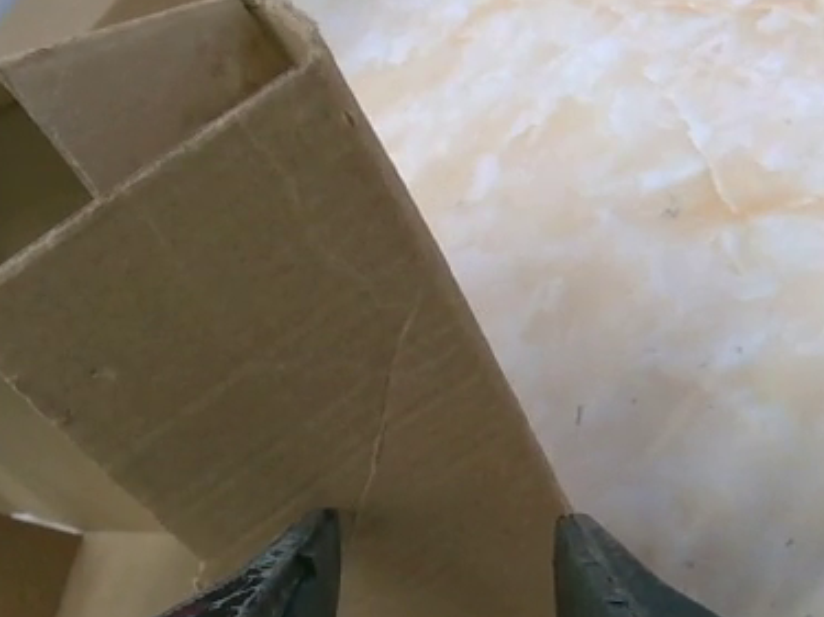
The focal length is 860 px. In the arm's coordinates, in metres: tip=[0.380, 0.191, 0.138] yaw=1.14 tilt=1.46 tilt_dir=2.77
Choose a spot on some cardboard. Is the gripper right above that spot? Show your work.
Cardboard: at (187, 268)
Going straight down, the gripper lands at: (506, 590)
Error right in the picture ~ -0.010 m
Error up in the picture ~ 0.023 m
Picture right, in the arm's axes = (cos(yaw), sin(yaw)) = (cos(1.14), sin(1.14)) = (0.418, 0.909)
Picture up, in the arm's axes = (-sin(yaw), cos(yaw)) = (-0.909, 0.418)
Move = error right * picture right + error up * picture up = -0.010 * (0.418, 0.909) + 0.023 * (-0.909, 0.418) = (-0.025, 0.001) m
Target = tip + move = (0.380, 0.191) + (-0.025, 0.001) = (0.355, 0.192) m
Distance to move = sqrt((-0.025)**2 + 0.001**2) = 0.025 m
Lined up (within 0.02 m)? 0.025 >= 0.02, so no
